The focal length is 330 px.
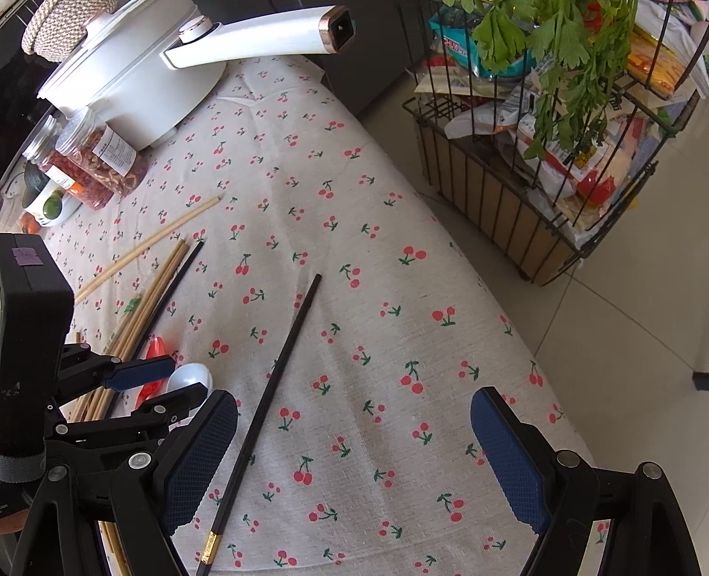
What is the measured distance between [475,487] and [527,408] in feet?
0.176

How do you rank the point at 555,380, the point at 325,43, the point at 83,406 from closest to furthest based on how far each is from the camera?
1. the point at 325,43
2. the point at 83,406
3. the point at 555,380

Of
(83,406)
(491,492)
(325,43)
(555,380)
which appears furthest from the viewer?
(555,380)

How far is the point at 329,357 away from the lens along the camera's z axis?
20.5 centimetres

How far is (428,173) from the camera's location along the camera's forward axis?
0.518 m

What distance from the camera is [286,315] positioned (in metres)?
0.223

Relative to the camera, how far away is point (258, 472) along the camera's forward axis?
0.189m

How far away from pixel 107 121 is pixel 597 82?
450mm

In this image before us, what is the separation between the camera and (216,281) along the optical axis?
24.9cm

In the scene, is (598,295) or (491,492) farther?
(598,295)

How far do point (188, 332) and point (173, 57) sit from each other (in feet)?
0.962

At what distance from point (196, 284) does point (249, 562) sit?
22.1cm

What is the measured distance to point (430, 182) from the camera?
53.4cm

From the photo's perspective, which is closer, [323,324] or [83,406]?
[323,324]

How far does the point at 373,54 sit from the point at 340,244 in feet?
1.940

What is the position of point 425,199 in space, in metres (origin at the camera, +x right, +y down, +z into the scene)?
(0.132, -0.194, 0.612)

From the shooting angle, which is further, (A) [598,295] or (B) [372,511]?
(A) [598,295]

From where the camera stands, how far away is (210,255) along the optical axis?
0.259m

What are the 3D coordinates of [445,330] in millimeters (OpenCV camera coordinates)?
(52, 19, 191)

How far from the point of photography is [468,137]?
350 mm

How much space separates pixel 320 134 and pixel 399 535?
31.4cm

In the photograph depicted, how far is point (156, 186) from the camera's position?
31.1 cm

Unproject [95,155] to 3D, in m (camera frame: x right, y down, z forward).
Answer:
(-0.290, -0.159, 0.253)
